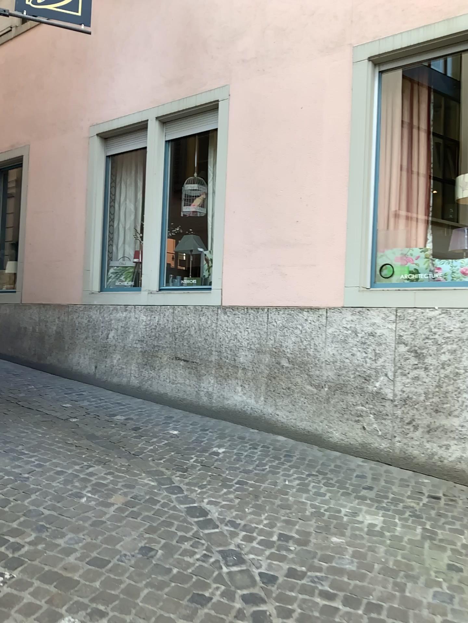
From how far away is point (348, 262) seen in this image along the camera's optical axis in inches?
179

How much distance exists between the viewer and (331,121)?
4695mm

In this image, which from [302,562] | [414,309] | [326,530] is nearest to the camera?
[302,562]

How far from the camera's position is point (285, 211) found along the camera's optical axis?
16.3 feet

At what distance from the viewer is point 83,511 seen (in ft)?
9.55

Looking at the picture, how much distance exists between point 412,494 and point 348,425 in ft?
3.04

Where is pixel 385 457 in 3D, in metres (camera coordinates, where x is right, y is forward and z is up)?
(1.22, 4.22, -1.20)

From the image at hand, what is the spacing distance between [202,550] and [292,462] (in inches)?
62.6

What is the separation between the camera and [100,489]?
10.6 ft

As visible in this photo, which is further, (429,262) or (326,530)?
(429,262)

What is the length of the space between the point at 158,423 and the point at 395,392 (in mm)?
2166

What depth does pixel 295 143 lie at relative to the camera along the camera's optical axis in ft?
16.0

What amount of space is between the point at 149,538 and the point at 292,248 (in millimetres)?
3005

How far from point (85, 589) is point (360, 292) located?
319cm

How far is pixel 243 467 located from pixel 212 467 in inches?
9.5

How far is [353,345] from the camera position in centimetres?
447

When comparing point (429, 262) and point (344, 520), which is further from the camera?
point (429, 262)

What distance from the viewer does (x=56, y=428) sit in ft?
14.4

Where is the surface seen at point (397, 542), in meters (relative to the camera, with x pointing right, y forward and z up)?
(0.88, 2.82, -1.27)

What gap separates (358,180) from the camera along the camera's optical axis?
4535 mm

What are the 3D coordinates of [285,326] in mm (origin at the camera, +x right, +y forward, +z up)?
(469, 4848, -154)

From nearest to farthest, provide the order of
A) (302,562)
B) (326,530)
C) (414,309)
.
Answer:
(302,562), (326,530), (414,309)
